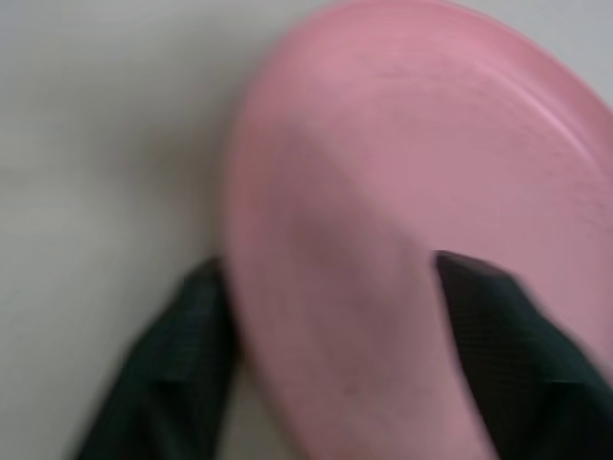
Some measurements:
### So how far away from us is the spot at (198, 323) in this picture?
7.0 centimetres.

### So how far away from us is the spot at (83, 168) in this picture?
10.0 centimetres.

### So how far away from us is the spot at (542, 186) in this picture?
16.7 centimetres.

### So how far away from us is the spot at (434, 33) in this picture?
15.9 centimetres.

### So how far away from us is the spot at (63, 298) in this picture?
8.7 centimetres.

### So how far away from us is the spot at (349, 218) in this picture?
11.8 centimetres.

